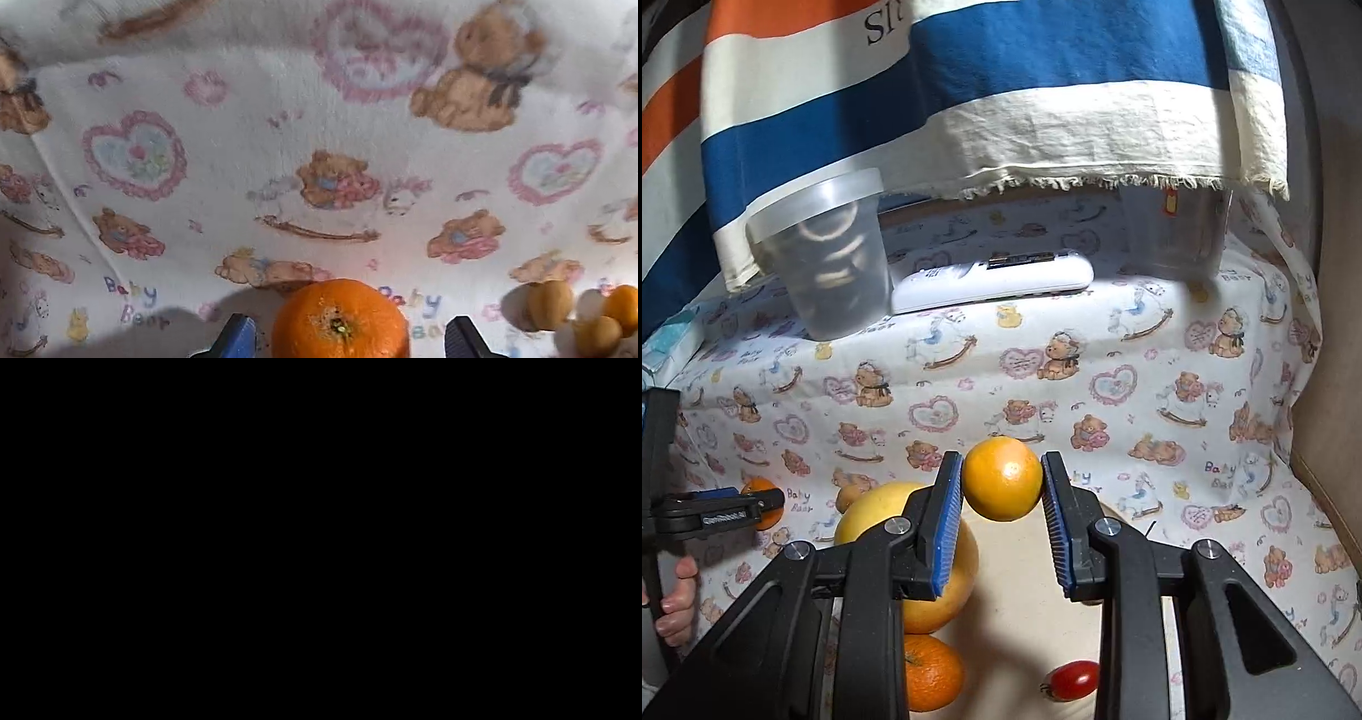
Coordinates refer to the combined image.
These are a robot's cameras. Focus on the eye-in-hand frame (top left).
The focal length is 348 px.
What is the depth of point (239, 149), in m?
0.087
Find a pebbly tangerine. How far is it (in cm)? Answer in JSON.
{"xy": [341, 345], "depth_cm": 10.7}
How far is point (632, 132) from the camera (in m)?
0.081
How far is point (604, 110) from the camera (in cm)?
7.6
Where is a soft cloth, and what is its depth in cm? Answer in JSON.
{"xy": [293, 107], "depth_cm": 7.8}
